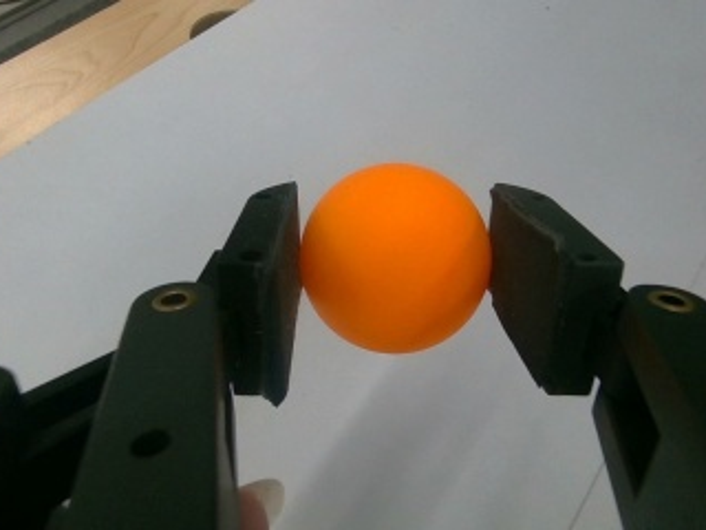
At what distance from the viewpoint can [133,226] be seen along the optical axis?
0.724 ft

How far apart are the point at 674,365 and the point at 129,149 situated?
0.251 meters

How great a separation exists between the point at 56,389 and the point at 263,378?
0.103 ft

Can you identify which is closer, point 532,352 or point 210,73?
point 532,352

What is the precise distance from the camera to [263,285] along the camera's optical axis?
8.0 centimetres

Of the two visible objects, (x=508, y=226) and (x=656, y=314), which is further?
(x=508, y=226)

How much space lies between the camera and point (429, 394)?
18.3 centimetres

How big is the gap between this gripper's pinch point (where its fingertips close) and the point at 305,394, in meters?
0.095

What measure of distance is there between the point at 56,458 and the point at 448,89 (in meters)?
0.261

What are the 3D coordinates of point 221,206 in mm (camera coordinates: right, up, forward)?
(-62, 28, 227)

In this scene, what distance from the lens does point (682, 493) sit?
2.17 inches

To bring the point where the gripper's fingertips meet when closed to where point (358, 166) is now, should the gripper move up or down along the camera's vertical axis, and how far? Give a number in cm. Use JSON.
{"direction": "up", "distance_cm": 4.5}

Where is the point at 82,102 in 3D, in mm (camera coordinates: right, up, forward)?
(-166, 100, 296)

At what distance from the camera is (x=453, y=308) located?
9.5 centimetres

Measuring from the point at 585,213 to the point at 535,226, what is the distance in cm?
16.1

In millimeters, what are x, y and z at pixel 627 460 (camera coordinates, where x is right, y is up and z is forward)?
(41, -29, 70)

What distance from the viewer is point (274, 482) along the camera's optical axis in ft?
0.534

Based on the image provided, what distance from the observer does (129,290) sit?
20.4cm

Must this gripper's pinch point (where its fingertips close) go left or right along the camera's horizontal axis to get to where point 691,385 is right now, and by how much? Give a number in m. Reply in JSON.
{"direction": "right", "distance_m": 0.035}

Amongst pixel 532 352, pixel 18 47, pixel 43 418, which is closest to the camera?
pixel 43 418

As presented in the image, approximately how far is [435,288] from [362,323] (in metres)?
0.016

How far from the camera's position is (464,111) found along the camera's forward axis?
10.36 inches

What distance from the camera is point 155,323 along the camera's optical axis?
7.2 cm

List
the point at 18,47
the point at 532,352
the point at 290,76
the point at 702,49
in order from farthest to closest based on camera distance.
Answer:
the point at 18,47, the point at 702,49, the point at 290,76, the point at 532,352

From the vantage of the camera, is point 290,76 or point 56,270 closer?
point 56,270

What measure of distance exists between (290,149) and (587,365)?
194mm

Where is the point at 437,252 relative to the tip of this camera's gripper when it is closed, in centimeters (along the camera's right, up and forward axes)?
(0.9, -0.2, -1.5)
